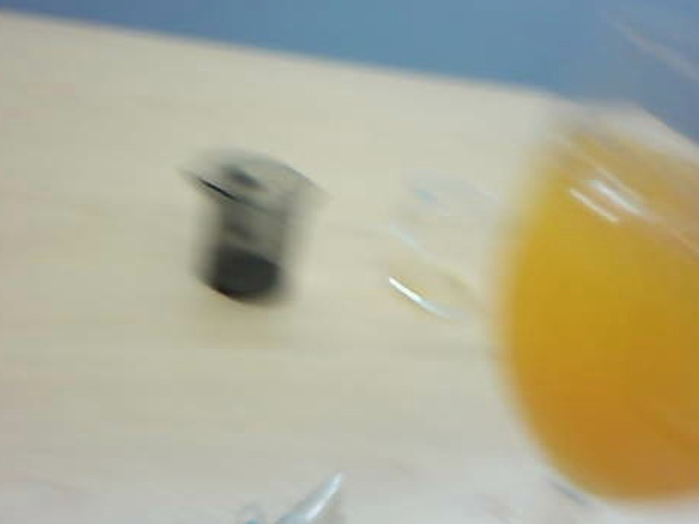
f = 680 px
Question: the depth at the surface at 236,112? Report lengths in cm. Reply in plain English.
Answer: The surface at 236,112 sits 59.3 centimetres from the camera.

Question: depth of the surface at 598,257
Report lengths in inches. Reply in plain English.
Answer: The depth of the surface at 598,257 is 5.7 inches.

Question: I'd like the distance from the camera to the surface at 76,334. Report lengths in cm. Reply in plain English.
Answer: Seen from the camera, the surface at 76,334 lies at a depth of 32.0 centimetres.

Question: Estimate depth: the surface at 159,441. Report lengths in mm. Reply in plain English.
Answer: The distance between the lens and the surface at 159,441 is 278 millimetres.

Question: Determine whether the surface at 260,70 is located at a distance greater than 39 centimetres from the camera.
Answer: Yes

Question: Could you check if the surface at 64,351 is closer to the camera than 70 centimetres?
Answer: Yes

